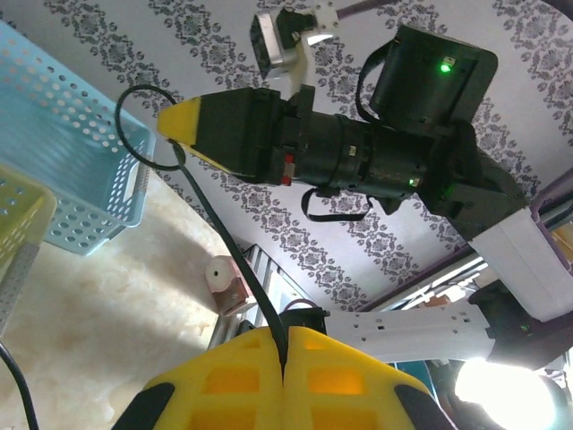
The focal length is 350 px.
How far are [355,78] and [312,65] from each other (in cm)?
37.6

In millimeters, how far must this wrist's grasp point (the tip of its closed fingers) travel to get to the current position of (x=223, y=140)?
173

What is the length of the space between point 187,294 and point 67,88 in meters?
0.319

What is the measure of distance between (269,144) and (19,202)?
0.802 feet

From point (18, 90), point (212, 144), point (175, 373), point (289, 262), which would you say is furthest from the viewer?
point (289, 262)

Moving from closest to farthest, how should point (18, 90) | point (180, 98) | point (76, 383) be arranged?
point (76, 383) → point (18, 90) → point (180, 98)

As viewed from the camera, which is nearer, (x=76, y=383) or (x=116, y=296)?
(x=76, y=383)

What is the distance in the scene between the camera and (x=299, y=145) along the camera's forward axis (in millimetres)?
226

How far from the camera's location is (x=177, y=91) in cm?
62.4

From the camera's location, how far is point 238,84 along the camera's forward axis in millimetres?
609

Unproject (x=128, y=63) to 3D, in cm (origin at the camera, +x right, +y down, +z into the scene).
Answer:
(-26.5, -27.0, 60.9)

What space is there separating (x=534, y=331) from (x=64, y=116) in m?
0.641

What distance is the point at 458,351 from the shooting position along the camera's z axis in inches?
15.89

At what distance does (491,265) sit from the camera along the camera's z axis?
1.114 feet

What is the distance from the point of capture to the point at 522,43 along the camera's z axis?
1.776 ft

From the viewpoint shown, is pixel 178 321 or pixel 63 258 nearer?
pixel 63 258

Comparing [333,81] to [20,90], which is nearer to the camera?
[20,90]

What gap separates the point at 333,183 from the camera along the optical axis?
0.267 meters

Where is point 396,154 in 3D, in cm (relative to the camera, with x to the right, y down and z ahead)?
(8.6, -4.7, 26.2)

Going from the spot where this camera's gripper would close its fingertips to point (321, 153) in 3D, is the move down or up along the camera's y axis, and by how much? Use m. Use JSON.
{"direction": "up", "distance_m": 0.080}

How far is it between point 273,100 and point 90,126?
0.369 meters

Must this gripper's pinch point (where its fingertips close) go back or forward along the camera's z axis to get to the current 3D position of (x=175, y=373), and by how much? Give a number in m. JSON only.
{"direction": "back", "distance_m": 0.024}

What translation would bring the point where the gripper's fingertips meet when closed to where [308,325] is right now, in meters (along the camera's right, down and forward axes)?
(0.033, 0.095, 0.331)

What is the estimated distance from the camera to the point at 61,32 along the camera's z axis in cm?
59.5

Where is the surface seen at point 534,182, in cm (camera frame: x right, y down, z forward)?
(46.6, -6.5, 64.0)

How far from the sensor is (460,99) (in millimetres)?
239

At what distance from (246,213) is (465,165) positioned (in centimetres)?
50.7
